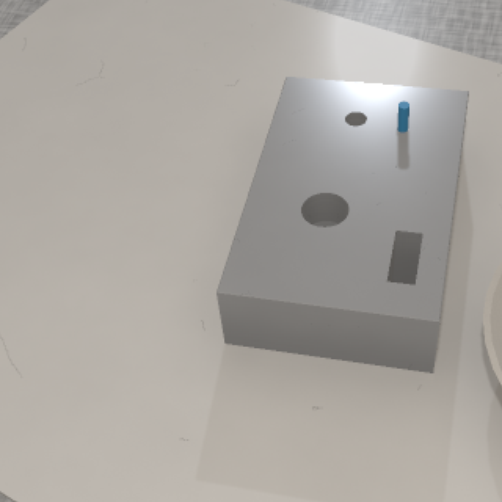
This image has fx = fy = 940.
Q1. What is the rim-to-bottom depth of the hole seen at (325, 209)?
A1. 19 millimeters

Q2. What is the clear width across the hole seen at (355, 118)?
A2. 11 millimeters

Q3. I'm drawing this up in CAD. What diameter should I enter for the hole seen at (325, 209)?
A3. 22 millimeters

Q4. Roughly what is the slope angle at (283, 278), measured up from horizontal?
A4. 0 deg

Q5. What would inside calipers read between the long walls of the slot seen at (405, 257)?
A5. 12 millimeters

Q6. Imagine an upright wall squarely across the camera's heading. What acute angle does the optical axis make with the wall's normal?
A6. 48 deg

